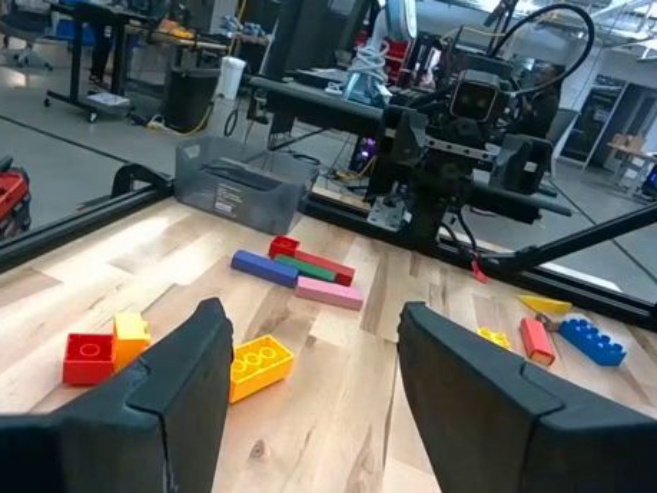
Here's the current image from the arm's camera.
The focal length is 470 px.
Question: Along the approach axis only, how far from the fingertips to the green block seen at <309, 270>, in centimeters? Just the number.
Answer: 40.1

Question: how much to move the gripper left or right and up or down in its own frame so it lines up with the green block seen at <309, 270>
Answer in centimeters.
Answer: 2.9 to the right / 16.3 down

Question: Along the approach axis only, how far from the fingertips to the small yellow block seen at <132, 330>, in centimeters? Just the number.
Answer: 19.9

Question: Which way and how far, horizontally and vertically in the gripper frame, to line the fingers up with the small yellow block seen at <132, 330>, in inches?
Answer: 4.5 to the left / 4.8 down

